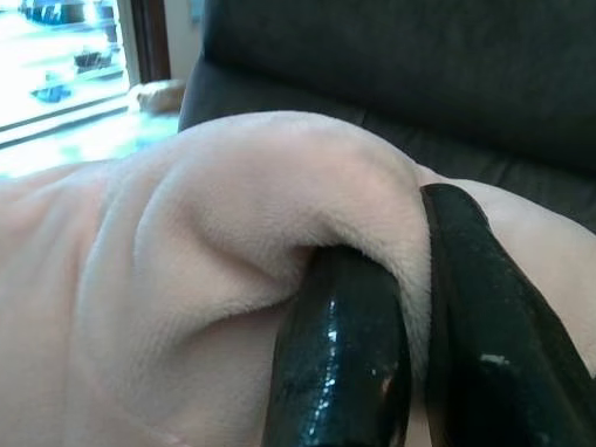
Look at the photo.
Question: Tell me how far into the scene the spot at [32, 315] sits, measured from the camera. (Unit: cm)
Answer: About 10.0cm.

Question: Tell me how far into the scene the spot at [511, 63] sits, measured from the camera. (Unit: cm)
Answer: About 40.1cm.

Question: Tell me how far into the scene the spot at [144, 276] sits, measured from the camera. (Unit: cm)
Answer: About 7.8cm.

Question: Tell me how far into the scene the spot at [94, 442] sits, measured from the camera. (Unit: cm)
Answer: About 8.8cm.

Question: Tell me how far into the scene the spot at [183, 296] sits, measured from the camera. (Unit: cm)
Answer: About 7.4cm.

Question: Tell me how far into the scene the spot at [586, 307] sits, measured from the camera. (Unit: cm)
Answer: About 8.4cm.

